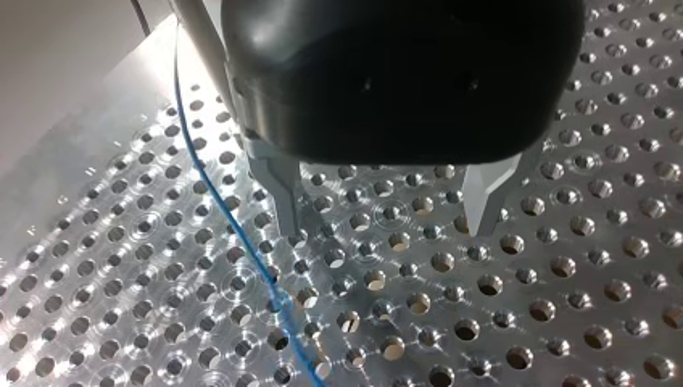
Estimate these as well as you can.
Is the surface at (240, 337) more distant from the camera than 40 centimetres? no
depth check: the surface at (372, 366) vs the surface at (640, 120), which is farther the surface at (640, 120)
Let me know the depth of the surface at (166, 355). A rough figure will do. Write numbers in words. twenty centimetres
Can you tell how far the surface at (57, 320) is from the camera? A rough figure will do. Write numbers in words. twenty-two centimetres
